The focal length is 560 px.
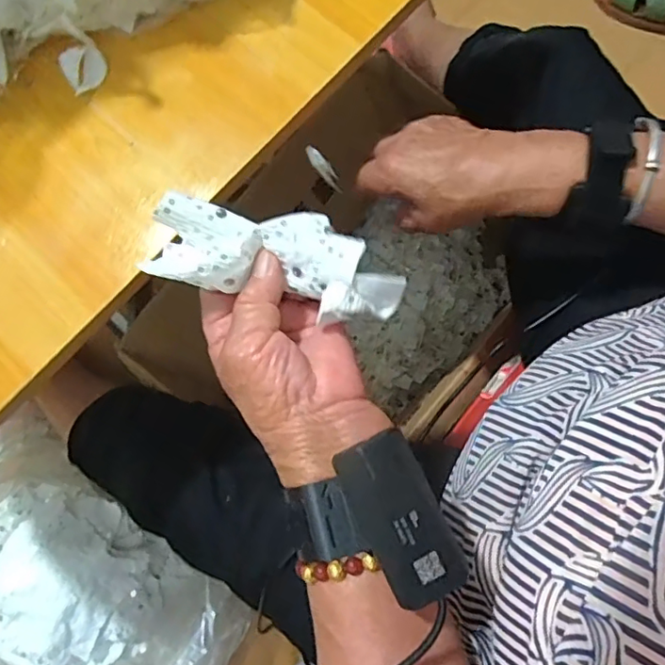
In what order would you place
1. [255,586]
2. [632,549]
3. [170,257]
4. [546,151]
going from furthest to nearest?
1. [255,586]
2. [546,151]
3. [170,257]
4. [632,549]

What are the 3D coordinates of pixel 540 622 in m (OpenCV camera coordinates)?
(0.088, 0.122, 0.237)

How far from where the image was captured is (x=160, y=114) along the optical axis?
1.129ft

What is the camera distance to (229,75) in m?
0.346

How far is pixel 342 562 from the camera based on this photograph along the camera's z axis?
0.257 meters

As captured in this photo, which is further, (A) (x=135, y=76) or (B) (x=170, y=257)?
(A) (x=135, y=76)

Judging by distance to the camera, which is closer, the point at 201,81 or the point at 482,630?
the point at 482,630

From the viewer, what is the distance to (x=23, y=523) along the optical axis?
1.941ft

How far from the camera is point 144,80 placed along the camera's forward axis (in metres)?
0.348

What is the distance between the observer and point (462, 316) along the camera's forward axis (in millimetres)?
750

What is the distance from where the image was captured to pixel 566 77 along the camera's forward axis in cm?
48.5

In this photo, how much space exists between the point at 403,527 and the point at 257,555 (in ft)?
0.810

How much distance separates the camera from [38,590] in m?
0.554

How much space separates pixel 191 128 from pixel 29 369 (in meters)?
0.171

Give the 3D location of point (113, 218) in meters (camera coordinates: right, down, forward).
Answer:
(-0.131, -0.068, 0.335)

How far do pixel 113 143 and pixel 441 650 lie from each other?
0.331 m

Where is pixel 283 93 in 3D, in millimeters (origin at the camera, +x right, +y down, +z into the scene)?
(-30, -146, 345)

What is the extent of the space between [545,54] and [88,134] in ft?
1.263

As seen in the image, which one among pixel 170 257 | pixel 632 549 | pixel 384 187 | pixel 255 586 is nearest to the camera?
pixel 632 549

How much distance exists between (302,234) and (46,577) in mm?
476

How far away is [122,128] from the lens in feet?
1.128

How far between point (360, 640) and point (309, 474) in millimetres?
74

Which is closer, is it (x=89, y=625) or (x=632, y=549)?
(x=632, y=549)
